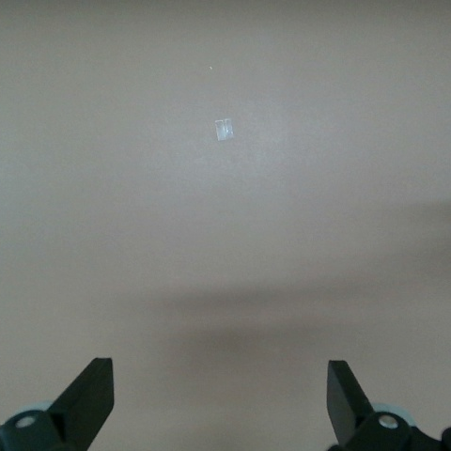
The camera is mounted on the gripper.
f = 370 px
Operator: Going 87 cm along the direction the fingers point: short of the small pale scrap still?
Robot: no
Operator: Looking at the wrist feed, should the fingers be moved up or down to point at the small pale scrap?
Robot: Going by the hand-eye camera, the hand must shift toward the small pale scrap up.
